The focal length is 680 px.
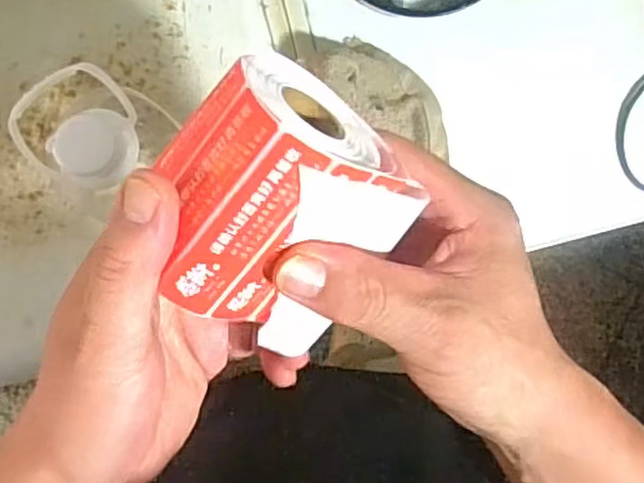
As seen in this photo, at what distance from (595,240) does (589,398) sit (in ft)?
3.900

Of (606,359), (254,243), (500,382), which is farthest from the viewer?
(606,359)

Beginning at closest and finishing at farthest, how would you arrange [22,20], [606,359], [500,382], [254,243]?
[254,243] → [500,382] → [22,20] → [606,359]

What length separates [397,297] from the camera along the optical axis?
0.245 m

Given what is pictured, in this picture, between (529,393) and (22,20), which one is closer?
(529,393)

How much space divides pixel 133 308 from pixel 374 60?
37.3 centimetres

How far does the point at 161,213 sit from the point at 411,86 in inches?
15.23

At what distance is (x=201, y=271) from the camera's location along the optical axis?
9.18 inches

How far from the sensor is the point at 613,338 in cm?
139.6

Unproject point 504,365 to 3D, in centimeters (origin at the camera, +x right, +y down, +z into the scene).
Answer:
(6.8, 4.5, 26.0)

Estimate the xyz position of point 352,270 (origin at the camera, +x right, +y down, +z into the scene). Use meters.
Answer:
(0.011, 0.009, 0.241)

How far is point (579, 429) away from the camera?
0.283m

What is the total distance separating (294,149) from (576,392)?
0.522 feet

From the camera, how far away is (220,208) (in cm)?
22.0

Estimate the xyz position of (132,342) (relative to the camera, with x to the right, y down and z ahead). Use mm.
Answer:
(-63, 33, 234)

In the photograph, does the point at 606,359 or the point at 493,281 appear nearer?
the point at 493,281

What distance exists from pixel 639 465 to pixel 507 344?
86 millimetres

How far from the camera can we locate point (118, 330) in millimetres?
230

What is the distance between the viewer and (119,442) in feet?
0.807

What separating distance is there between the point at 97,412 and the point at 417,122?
393 mm

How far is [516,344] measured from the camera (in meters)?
0.261

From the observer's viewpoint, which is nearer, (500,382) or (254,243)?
(254,243)

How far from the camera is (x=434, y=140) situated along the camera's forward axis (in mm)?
566
